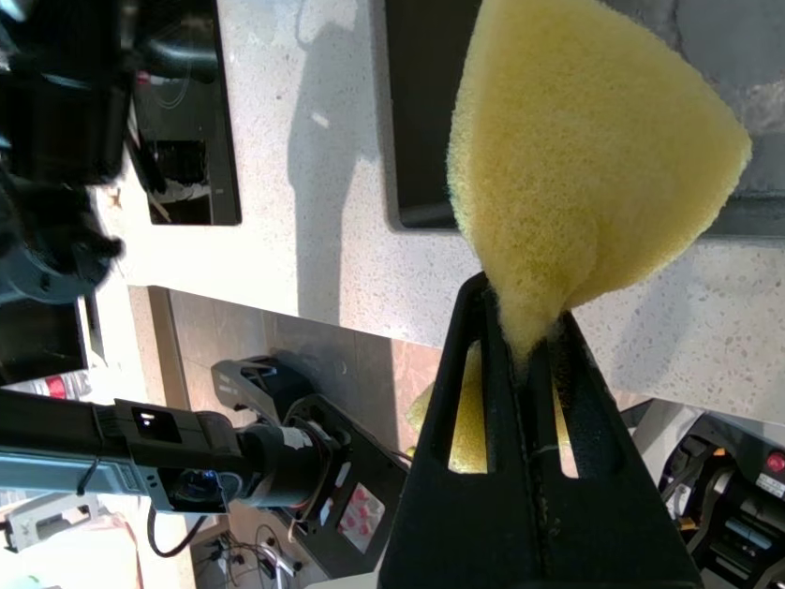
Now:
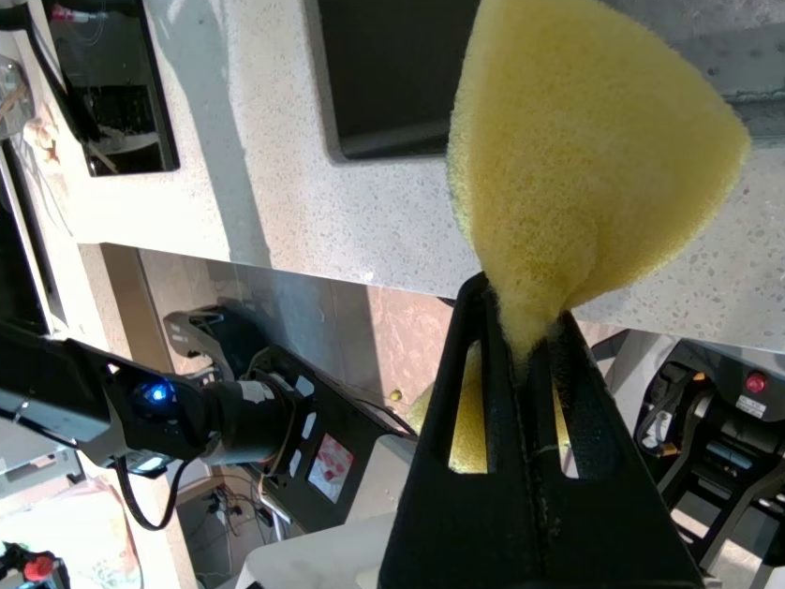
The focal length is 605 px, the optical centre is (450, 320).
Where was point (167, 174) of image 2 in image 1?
[227, 228]
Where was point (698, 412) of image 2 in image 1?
[717, 488]
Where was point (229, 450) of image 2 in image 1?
[268, 493]
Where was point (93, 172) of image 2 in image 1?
[154, 220]
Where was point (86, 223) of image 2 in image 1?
[140, 266]
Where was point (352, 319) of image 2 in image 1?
[374, 373]
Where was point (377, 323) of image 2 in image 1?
[398, 378]
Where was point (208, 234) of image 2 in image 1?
[261, 285]
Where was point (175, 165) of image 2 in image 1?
[237, 220]
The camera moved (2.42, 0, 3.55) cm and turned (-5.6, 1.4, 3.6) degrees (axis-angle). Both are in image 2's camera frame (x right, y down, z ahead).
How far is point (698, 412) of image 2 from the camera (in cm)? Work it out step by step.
Match in image 1: (717, 488)
Lens distortion: small
Corrected for the turn = (717, 488) rotated by (5.6, -1.4, -3.6) degrees = (702, 408)
Disparity in x = 702 - 698 = 4 px, too small to triangulate
Depth ≈ 104.0 cm
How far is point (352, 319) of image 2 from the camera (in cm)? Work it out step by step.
Match in image 1: (374, 373)
Lens distortion: small
Corrected for the turn = (374, 373) rotated by (5.6, -1.4, -3.6) degrees = (361, 319)
Disparity in x = 361 - 352 = 9 px, too small to triangulate
Depth ≈ 210.0 cm
